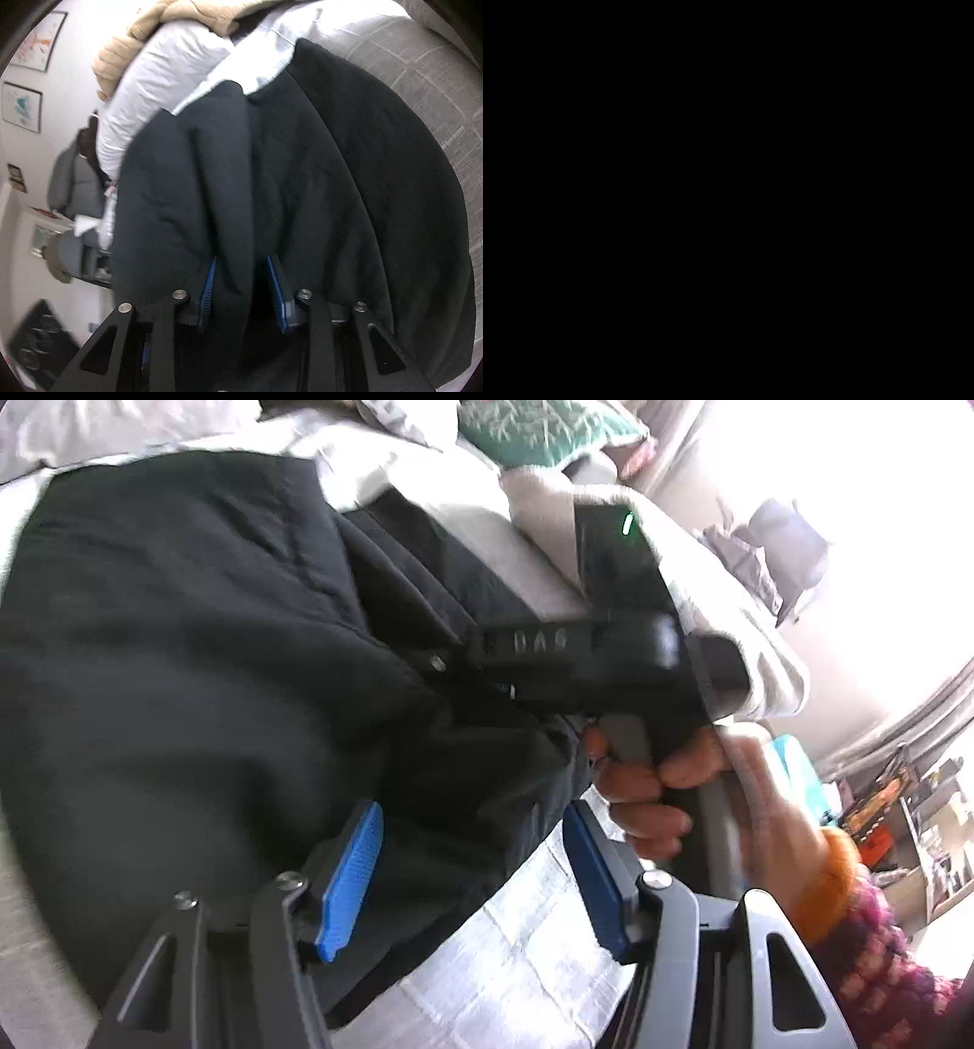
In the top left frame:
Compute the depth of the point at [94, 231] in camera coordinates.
113.5 cm from the camera.

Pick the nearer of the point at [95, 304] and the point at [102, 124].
The point at [102, 124] sits closer.

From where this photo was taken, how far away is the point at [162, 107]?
I'd say 44.7 cm.

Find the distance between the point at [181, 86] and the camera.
Looks like 38.3 cm.

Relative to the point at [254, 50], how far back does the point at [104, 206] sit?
Just about 76.1 cm.

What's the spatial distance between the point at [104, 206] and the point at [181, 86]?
The distance is about 110.0 cm.

